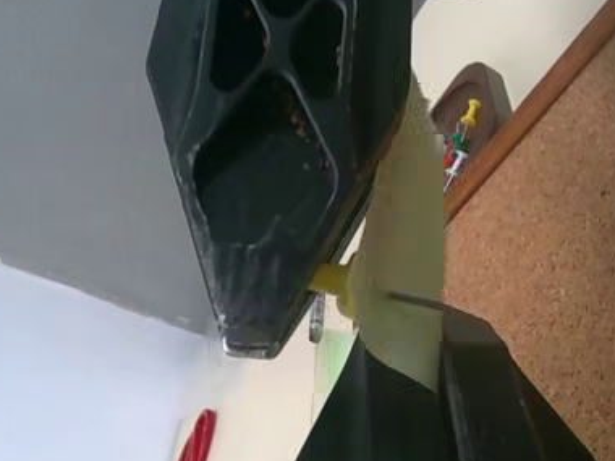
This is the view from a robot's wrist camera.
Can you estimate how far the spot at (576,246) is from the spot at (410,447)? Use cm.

14.8 cm.

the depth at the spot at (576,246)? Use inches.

7.5 in.

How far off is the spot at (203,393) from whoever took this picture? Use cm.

74.2 cm.

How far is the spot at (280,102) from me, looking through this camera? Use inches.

2.5 in.

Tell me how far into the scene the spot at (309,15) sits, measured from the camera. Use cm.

6.5 cm.

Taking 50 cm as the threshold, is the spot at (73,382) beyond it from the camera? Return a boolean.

True

